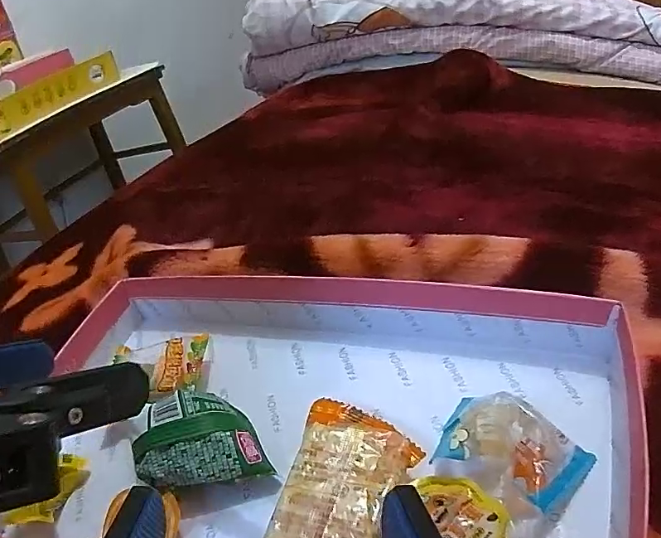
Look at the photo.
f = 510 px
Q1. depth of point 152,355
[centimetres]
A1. It's 24.7 cm away.

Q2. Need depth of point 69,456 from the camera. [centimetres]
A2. Maybe 21.9 cm.

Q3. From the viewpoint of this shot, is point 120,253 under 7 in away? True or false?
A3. false

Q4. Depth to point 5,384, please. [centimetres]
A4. It's about 17.1 cm away.

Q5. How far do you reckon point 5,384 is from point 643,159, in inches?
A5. Just about 20.8 in.

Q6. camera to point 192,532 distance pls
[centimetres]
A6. 18.3 cm, roughly.

